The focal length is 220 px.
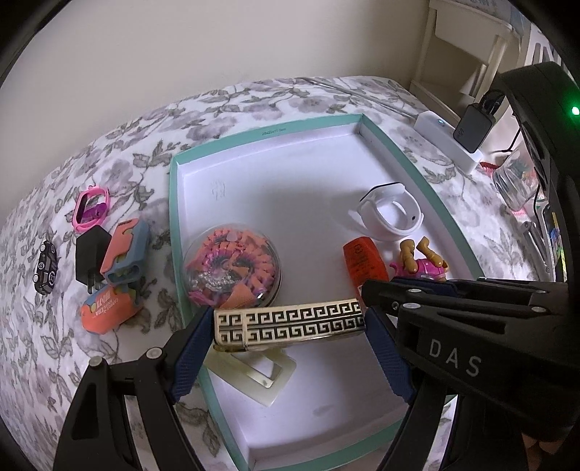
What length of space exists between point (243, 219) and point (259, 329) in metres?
0.116

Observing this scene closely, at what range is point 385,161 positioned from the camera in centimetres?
22.7

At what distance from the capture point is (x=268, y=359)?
12.6 centimetres

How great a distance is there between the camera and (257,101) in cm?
29.8

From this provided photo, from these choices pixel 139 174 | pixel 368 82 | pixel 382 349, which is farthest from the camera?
pixel 368 82

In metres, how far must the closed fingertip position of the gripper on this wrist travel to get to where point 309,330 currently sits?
0.026

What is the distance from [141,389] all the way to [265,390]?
81mm

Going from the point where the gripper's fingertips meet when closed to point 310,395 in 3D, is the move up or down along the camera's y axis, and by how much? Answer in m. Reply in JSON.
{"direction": "down", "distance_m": 0.069}

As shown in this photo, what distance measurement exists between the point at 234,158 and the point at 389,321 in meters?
0.221

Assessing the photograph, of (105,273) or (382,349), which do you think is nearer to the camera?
(382,349)

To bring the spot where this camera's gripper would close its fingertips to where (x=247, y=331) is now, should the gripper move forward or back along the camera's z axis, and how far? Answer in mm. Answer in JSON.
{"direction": "back", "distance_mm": 27}

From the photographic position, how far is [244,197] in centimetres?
20.6

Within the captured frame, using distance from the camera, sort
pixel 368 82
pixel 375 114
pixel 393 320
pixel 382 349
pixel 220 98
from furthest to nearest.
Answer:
pixel 368 82 → pixel 220 98 → pixel 375 114 → pixel 393 320 → pixel 382 349

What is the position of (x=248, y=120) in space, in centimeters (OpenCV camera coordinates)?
(-5.7, -17.9, 27.0)

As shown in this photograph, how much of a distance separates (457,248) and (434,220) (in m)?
0.037

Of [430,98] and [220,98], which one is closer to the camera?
[220,98]

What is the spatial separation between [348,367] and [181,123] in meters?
0.379

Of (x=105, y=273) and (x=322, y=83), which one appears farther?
(x=322, y=83)

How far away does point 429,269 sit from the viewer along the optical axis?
0.472 ft

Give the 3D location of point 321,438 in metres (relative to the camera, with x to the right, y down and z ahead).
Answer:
(0.023, 0.137, 0.116)

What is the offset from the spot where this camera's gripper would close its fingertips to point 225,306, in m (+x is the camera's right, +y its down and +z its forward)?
(-0.040, 0.002, 0.003)

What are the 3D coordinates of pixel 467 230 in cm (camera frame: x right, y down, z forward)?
(20.2, -2.1, 19.3)

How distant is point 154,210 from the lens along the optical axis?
20.8 cm

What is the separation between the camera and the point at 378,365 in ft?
0.459

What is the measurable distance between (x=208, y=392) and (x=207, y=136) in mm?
289

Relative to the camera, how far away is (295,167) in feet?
0.732

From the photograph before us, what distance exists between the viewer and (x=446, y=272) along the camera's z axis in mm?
170
